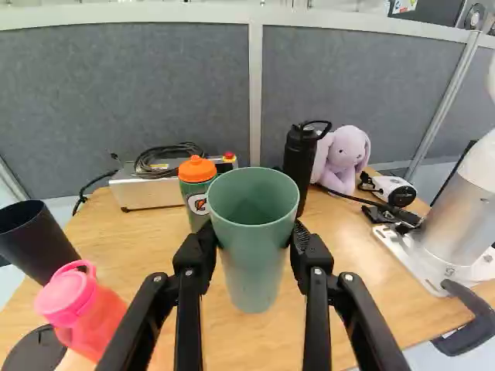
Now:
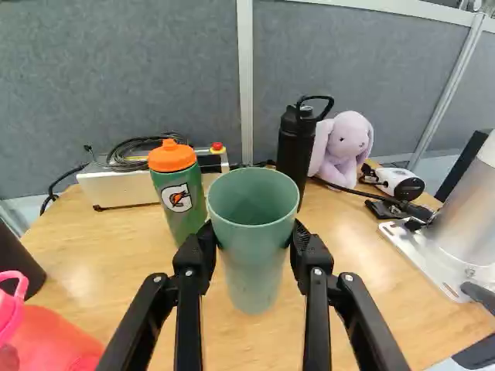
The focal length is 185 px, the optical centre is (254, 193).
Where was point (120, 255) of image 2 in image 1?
[148, 250]
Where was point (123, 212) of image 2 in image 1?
[147, 213]
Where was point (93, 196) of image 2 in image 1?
[122, 199]
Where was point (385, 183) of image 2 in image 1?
[380, 190]
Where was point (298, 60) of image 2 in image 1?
[303, 78]
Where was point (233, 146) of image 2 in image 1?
[242, 153]
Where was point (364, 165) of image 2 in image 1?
[363, 172]
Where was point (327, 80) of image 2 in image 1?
[329, 95]
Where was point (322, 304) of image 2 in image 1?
on the gripper
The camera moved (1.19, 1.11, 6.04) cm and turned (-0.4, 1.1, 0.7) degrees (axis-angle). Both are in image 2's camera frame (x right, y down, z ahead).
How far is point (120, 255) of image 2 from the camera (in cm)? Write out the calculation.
Match in image 1: (148, 250)
Lens distortion: small
With the camera's turn undone = (148, 250) rotated by (0.4, -1.1, -0.7) degrees = (144, 251)
Parallax in x = 144 − 120 = 24 px
Pixels from centre = 144 − 254 = -110 px
Depth = (focal length × move right − pixels from centre × move ahead) / parallax = (185 × 1.19 − (-110) × 6.04) / 24 = (220.15 − (-664.4)) / 24 = 884.55 / 24 = 36.9 cm
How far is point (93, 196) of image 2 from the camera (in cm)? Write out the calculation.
Match in image 1: (122, 199)
Lens distortion: small
With the camera's turn undone = (122, 199) rotated by (0.4, -1.1, -0.7) degrees = (117, 199)
Parallax in x = 117 − 93 = 24 px
Pixels from centre = 117 − 254 = -137 px
Depth = (focal length × move right − pixels from centre × move ahead) / parallax = (185 × 1.19 − (-137) × 6.04) / 24 = (220.15 − (-827.48)) / 24 = 1047.63 / 24 = 43.7 cm
